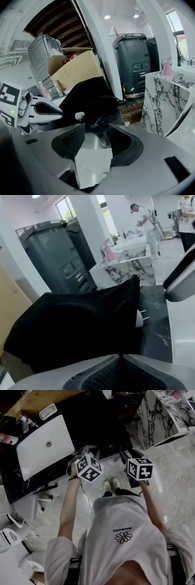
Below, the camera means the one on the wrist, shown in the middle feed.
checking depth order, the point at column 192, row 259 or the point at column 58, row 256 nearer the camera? The point at column 192, row 259.
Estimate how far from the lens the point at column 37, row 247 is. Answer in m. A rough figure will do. 0.81 m.
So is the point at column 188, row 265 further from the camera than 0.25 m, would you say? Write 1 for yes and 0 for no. 0
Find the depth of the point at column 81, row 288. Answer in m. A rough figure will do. 1.13 m.
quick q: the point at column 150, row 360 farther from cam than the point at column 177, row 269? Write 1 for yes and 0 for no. 0
